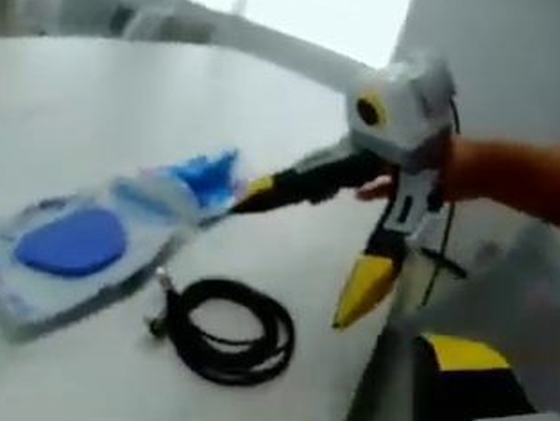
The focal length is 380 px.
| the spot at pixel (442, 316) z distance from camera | 32.8 cm |
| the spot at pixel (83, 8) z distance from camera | 207.5 cm |
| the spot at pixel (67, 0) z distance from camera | 197.0 cm |
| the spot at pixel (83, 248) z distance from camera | 28.8 cm |
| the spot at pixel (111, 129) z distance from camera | 53.3 cm |
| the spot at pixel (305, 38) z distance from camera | 236.3 cm |
